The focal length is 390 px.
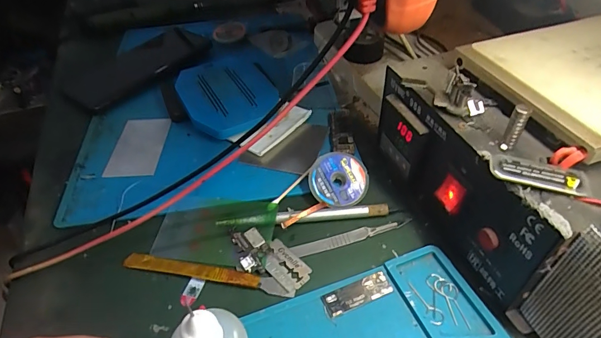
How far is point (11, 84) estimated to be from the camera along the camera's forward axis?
2.882ft

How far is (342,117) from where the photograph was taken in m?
0.371

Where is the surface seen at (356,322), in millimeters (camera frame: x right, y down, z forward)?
(34, 92, 233)

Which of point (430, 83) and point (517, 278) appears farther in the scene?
point (430, 83)

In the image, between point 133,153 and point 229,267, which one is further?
point 133,153

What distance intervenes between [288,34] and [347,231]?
1.051 ft

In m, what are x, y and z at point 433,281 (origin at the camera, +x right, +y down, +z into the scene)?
(0.085, 0.072, 0.250)

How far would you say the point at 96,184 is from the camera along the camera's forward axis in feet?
1.084

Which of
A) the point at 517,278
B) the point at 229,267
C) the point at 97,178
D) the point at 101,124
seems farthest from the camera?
the point at 101,124

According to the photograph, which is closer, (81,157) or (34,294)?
(34,294)

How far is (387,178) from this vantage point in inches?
12.74

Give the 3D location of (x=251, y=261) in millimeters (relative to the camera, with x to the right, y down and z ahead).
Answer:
(-33, 63, 265)

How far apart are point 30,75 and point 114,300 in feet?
2.738

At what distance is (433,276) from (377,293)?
3.9 cm

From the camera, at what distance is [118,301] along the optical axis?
0.828 ft

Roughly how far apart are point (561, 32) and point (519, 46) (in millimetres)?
39

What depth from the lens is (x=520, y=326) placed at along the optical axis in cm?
22.2

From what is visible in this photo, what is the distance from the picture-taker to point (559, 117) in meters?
0.203

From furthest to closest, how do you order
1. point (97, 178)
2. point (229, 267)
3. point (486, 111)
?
point (97, 178) → point (229, 267) → point (486, 111)

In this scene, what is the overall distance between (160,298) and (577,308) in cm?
23.5

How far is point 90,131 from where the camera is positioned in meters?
0.384

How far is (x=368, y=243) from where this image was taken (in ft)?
0.909

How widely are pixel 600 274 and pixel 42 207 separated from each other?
1.234 feet
